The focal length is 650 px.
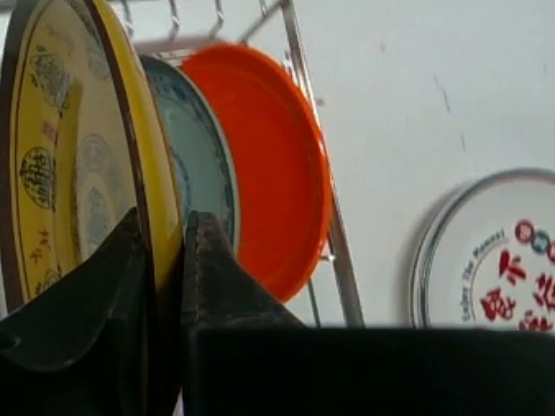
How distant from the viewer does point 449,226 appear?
1.626ft

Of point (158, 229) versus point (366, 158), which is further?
point (366, 158)

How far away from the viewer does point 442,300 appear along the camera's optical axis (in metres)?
0.50

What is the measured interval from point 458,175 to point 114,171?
1.317ft

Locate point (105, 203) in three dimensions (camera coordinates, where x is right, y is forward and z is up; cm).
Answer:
(-5.2, 19.3, 0.1)

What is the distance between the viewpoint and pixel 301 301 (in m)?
0.48

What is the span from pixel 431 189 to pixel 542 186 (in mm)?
84

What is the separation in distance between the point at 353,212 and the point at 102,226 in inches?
12.89

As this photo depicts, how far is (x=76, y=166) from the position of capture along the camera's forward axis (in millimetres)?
208

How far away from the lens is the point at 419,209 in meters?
0.52

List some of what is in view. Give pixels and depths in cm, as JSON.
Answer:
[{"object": "orange plate", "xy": [266, 163], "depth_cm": 34.1}, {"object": "yellow plate", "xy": [69, 147], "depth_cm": 20.8}, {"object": "grey-blue plate", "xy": [199, 163], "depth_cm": 30.1}]

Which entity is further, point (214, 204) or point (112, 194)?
point (214, 204)

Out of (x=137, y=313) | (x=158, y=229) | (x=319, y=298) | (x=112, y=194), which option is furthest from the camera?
(x=319, y=298)

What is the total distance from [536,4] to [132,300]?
57.7 centimetres

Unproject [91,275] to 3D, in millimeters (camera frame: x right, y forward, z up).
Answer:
(-29, 99, -10)

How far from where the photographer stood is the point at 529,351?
36mm

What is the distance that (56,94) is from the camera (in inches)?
8.00

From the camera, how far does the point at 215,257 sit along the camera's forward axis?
0.363 ft
